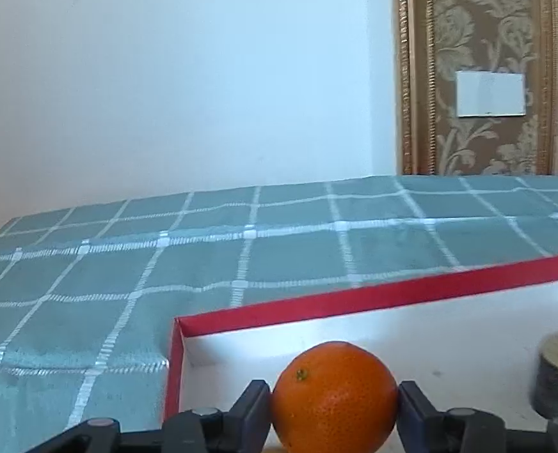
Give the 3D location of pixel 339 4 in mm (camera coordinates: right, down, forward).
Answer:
(101, -413, 808)

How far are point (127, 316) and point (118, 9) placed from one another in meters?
0.597

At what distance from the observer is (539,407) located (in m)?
0.203

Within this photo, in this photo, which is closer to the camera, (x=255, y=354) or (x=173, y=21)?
(x=255, y=354)

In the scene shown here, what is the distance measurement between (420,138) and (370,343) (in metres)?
0.633

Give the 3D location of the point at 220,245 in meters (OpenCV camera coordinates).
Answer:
(-0.057, 0.017, 0.459)

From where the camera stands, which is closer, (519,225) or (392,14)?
(519,225)

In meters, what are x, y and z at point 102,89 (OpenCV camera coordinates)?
(-0.305, -0.237, 0.756)

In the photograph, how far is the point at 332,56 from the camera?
2.745 feet

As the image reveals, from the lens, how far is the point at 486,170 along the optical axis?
899mm

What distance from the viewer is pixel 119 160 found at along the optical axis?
801 mm

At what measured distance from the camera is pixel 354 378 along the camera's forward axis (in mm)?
126

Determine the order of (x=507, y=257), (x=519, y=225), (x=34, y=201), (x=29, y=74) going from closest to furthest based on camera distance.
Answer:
(x=507, y=257), (x=519, y=225), (x=29, y=74), (x=34, y=201)

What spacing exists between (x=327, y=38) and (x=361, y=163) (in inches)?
9.97

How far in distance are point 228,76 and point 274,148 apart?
157mm

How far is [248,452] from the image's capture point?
0.336ft

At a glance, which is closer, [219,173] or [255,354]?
[255,354]

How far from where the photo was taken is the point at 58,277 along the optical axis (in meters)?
0.425

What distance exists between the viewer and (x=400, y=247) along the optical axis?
423mm

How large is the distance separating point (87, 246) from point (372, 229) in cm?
29.8

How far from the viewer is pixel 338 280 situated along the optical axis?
372 millimetres

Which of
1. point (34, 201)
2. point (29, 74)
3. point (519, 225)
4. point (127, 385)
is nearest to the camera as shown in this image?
point (127, 385)

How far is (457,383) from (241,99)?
68.2 centimetres
